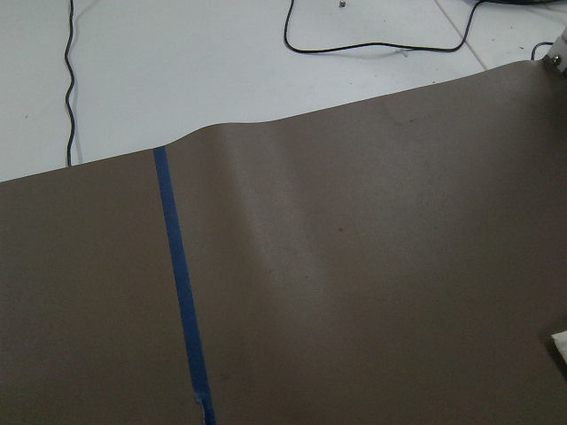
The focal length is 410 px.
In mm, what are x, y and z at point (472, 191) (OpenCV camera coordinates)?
(149, -18, 325)

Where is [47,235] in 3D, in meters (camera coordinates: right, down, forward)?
(-0.179, 0.015, 0.312)

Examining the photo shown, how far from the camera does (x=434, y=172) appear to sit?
0.335 metres

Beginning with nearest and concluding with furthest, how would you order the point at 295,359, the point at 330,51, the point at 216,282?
the point at 295,359, the point at 216,282, the point at 330,51

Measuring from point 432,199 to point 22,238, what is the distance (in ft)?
1.035

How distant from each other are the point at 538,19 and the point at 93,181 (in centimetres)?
62.9

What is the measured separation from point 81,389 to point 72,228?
0.118 m

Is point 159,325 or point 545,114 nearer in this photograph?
point 159,325

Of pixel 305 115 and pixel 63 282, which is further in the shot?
pixel 305 115

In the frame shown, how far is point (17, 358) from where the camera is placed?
26.9 centimetres

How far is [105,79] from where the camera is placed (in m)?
0.536

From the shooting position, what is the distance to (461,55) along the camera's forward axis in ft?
1.805

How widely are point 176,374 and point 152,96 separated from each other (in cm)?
37.2

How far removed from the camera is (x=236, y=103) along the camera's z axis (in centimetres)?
51.3

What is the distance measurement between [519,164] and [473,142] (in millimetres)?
40

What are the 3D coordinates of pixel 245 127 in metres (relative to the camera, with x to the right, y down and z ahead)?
(-0.033, -0.075, 0.357)

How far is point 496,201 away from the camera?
1.054 feet

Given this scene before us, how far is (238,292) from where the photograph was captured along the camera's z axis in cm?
28.8

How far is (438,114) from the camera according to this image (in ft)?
1.191

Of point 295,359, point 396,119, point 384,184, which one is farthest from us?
point 396,119

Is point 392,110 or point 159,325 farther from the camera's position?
point 392,110

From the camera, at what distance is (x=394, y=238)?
307 millimetres

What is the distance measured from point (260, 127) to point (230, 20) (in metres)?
0.310
